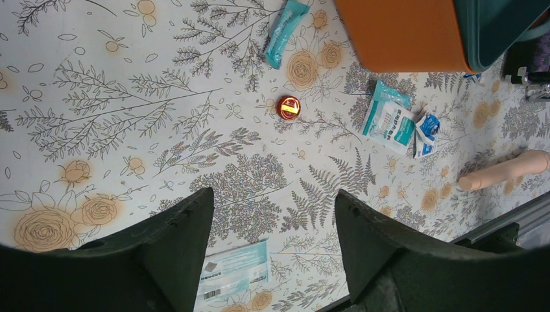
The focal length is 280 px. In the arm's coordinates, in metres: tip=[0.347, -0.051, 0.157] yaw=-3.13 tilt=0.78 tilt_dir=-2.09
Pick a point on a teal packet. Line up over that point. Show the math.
Teal packet: pixel (285, 27)
Where the gripper would land: (207, 149)
Error right in the picture ≈ 0.078 m
Error up in the picture ≈ 0.117 m
Picture right, in the arm's axes = (cos(yaw), sin(yaw)) = (cos(-3.13), sin(-3.13)) = (-1.000, -0.012)
Picture up, in the arm's axes = (-sin(yaw), cos(yaw)) = (0.012, -1.000)
Move = error right × picture right + error up × picture up = 0.078 × (-1.000, -0.012) + 0.117 × (0.012, -1.000) = (-0.077, -0.118) m
New position = tip + move = (0.347, -0.051) + (-0.077, -0.118) = (0.270, -0.169) m
Distance to move = √((-0.077)² + (-0.118)²) = 0.141 m
Lined up before the move (within 0.02 m)? 0.141 ≥ 0.02, so no
